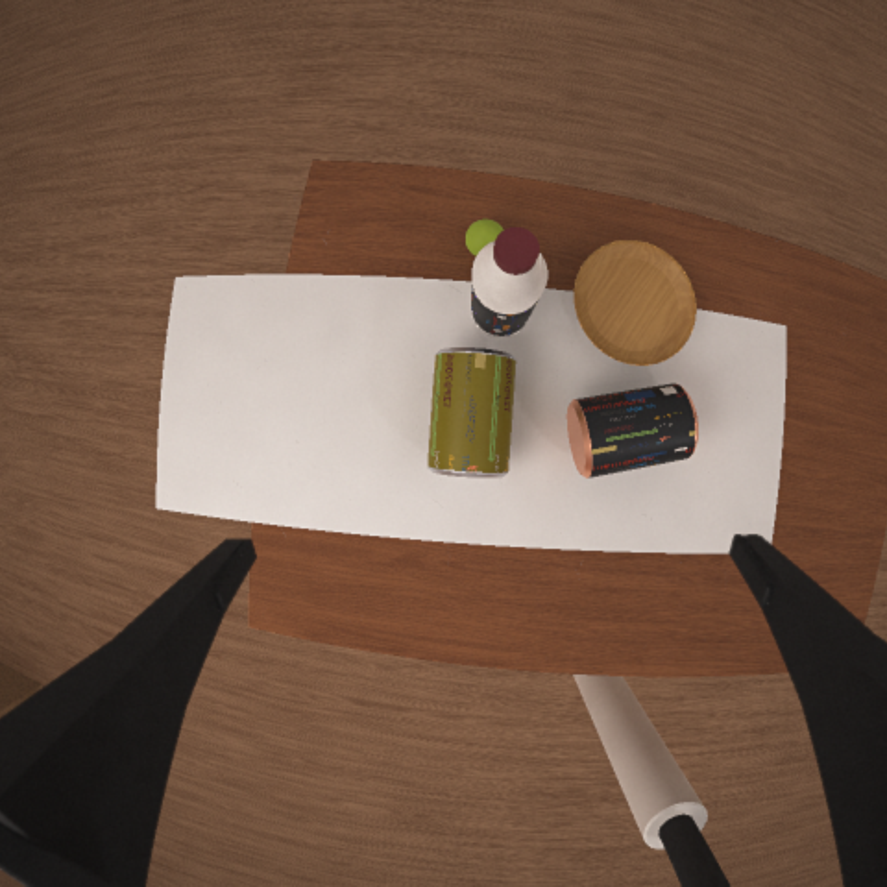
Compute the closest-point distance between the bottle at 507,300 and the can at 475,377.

2 cm

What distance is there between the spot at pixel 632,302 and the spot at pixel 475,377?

20 cm

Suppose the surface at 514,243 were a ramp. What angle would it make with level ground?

0 degrees

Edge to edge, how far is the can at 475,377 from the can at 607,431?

5 cm

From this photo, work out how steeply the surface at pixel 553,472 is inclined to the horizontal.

0 degrees

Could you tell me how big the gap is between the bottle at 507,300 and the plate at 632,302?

4 cm

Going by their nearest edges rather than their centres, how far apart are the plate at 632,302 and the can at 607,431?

3 cm

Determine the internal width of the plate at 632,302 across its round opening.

13 cm

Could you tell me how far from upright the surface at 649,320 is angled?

90 degrees

